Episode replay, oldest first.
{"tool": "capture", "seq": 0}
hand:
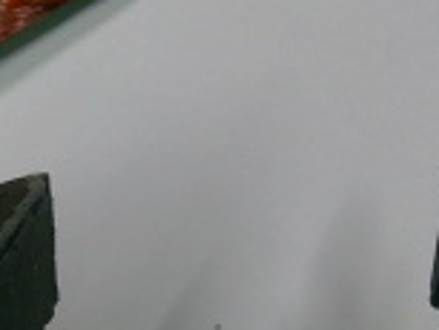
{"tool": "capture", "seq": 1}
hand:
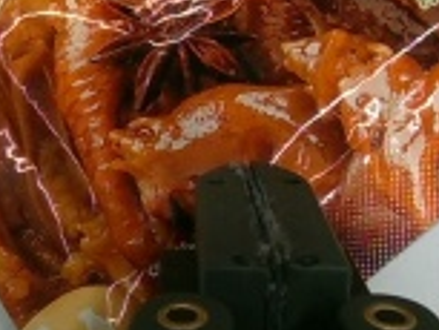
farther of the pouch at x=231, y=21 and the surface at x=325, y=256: The pouch at x=231, y=21.
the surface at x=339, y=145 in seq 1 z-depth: 121 millimetres.
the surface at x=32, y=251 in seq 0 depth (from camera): 85 millimetres.
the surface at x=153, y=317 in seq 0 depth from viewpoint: 139 millimetres.
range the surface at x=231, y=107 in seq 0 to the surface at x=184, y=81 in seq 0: 16 millimetres.
